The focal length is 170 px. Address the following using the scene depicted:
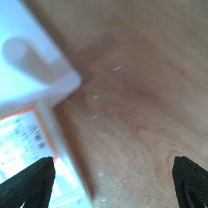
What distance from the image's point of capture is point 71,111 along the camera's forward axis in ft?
0.481

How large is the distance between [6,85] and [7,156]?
2.01 inches

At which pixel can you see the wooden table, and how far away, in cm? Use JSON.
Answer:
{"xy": [144, 108], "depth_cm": 15.3}

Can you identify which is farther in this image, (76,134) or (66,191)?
(76,134)

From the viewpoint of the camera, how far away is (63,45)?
0.149 metres

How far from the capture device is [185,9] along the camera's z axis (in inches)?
6.39

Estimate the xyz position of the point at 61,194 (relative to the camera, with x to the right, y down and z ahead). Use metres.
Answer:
(-0.030, 0.065, 0.121)

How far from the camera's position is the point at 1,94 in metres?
0.127

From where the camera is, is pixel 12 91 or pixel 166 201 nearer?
pixel 12 91

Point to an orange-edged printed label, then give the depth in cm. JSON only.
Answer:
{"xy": [18, 134], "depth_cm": 11.0}

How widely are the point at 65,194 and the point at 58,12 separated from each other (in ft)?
0.487

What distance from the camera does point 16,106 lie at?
0.417ft

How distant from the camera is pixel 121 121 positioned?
0.151 metres

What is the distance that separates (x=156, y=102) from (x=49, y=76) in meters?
0.095

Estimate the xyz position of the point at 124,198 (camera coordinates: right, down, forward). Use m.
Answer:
(0.018, 0.084, 0.148)

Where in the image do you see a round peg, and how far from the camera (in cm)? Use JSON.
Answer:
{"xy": [22, 56], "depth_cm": 12.9}

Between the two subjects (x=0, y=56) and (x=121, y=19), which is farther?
(x=121, y=19)

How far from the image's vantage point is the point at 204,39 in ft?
0.535

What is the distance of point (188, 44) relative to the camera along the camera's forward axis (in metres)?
0.161

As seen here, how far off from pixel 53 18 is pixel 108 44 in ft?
0.170
